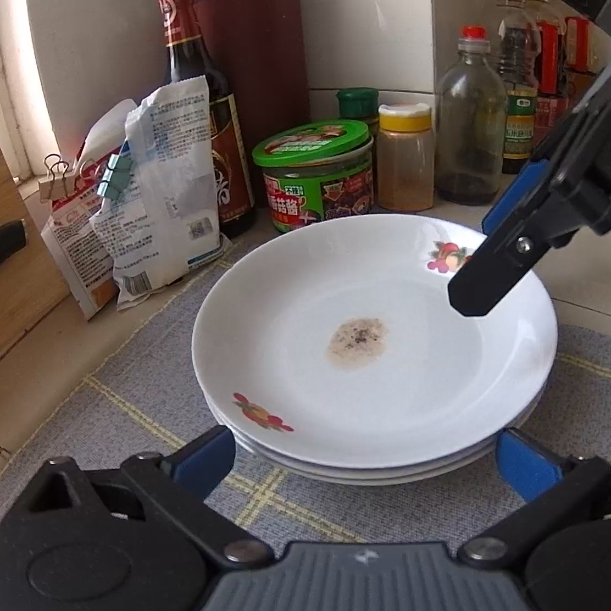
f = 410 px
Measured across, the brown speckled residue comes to 3.0 cm.
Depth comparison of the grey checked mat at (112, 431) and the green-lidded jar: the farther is the green-lidded jar.
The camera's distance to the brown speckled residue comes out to 22.3 cm.
